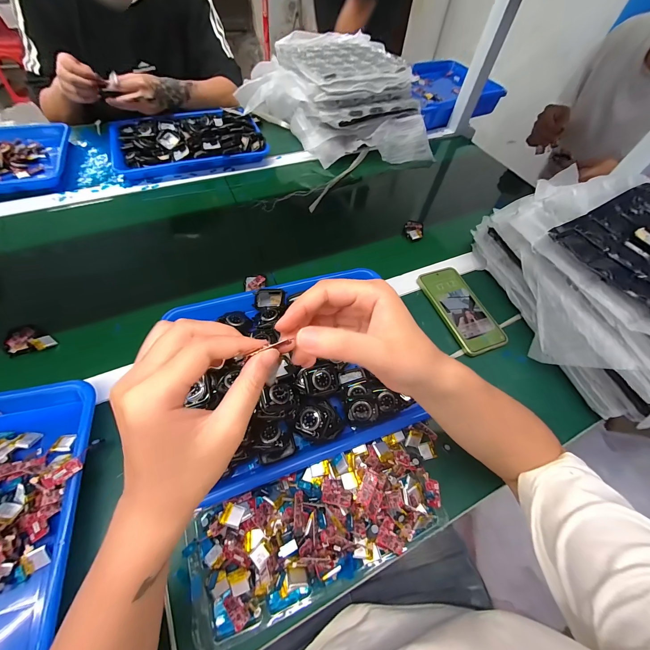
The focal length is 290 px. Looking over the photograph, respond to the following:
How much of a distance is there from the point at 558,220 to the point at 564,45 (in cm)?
94.6

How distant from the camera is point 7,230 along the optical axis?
3.061 feet

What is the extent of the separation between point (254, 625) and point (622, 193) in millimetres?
688

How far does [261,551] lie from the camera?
0.275 meters

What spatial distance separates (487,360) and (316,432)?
28.2 centimetres

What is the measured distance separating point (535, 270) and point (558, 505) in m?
0.302

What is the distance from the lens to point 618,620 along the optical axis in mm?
180

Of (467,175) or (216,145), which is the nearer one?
(216,145)

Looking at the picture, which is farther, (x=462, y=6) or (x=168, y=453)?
(x=462, y=6)

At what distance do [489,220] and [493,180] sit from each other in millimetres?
451

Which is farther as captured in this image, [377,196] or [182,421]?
[377,196]

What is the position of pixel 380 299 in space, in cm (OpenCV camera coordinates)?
(3.8, -1.8, 20.1)

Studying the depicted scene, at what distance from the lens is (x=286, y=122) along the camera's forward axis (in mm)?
756

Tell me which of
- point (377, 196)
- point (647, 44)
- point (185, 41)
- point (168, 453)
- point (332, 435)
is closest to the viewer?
point (168, 453)

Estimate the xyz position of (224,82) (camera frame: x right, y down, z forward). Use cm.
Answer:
(-25.9, -62.4, 74.3)

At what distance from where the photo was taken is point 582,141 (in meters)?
0.706

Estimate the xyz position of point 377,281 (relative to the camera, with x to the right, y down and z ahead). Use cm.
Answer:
(3.7, -3.0, 20.1)

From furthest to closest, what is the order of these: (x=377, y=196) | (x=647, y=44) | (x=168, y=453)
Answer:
1. (x=377, y=196)
2. (x=647, y=44)
3. (x=168, y=453)

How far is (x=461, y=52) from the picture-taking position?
4.067 ft

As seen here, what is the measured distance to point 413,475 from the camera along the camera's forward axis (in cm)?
33.2

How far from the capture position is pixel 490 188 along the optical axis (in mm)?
815

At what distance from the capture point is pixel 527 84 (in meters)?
1.004

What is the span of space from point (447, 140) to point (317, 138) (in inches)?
15.61
